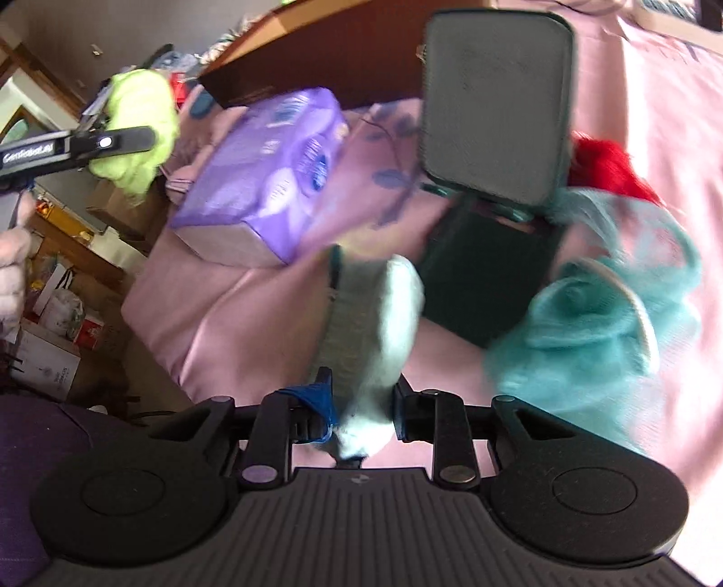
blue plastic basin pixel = not in view
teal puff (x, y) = x=601, y=316
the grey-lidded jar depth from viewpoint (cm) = not in frame
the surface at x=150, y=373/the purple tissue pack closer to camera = purple tissue pack
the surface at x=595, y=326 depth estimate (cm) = 10.0
